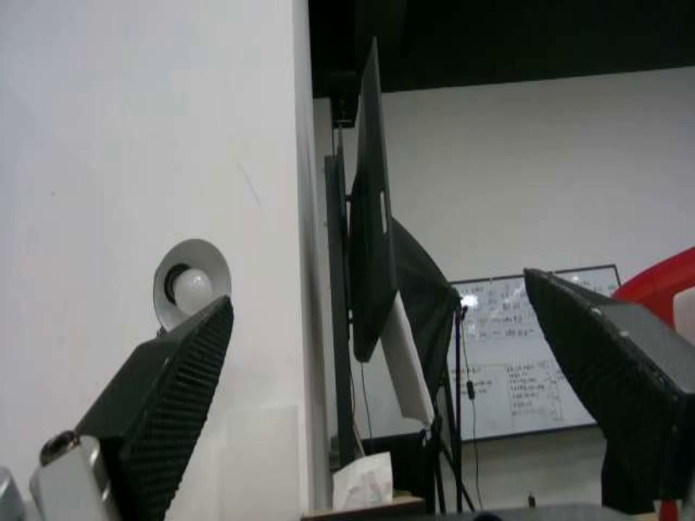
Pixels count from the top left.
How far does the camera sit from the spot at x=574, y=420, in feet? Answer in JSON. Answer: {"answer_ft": 8.2}
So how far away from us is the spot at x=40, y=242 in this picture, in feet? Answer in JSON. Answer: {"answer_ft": 2.8}
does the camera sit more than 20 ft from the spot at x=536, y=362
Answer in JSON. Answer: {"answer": false}
